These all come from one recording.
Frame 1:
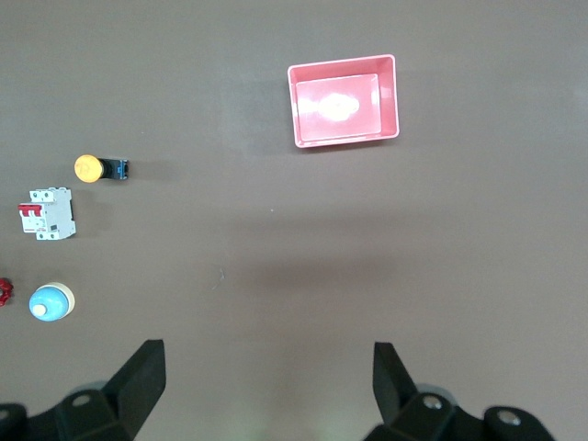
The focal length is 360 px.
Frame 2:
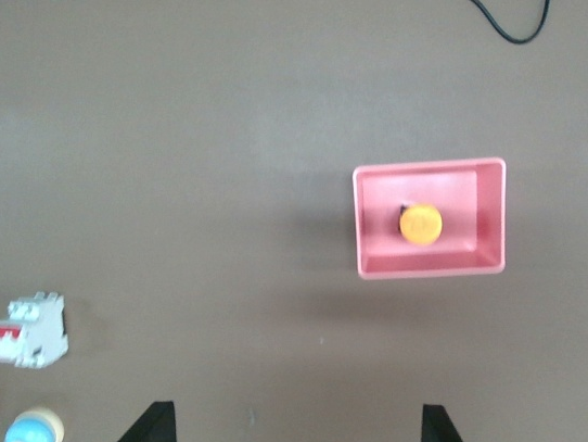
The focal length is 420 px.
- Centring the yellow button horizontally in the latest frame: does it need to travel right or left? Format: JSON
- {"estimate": "left"}
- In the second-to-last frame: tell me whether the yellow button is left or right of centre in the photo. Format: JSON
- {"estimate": "left"}
